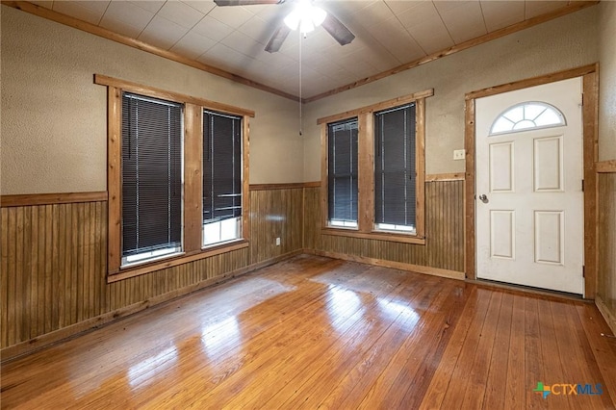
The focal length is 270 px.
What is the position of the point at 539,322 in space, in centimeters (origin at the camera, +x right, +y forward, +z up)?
(192, 226, -98)

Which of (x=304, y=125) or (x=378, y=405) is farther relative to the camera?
(x=304, y=125)

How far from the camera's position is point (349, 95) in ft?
14.1

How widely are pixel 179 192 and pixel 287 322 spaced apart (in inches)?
75.7

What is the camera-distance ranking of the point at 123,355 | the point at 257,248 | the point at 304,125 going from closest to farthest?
the point at 123,355 < the point at 257,248 < the point at 304,125

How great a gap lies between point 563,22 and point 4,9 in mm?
4780

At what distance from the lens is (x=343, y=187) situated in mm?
4523

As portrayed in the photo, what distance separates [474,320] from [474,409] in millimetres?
1086

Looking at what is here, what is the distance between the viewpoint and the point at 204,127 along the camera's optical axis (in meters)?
3.40

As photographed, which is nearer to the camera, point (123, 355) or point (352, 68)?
point (123, 355)

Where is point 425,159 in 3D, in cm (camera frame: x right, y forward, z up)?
(154, 355, 60)

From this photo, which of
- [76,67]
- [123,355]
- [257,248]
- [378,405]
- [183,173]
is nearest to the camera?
[378,405]

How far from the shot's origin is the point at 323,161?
4.65 meters

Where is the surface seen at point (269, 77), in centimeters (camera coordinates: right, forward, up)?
(-55, 386, 180)

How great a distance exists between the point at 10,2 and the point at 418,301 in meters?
4.24

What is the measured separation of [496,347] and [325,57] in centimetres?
336

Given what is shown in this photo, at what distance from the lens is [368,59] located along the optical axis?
3432mm

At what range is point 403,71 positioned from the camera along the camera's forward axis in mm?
3688

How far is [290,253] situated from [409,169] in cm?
232

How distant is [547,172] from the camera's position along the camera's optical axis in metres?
2.77

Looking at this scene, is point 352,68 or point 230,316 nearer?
point 230,316

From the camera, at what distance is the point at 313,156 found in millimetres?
4797

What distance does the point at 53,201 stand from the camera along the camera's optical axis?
2.23 metres
